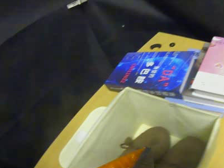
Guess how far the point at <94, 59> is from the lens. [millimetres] About 1047 millimetres.
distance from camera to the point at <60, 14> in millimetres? About 865 millimetres.
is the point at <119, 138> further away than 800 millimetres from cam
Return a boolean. False
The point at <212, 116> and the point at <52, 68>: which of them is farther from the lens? The point at <52, 68>.
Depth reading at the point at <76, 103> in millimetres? About 1053 millimetres.
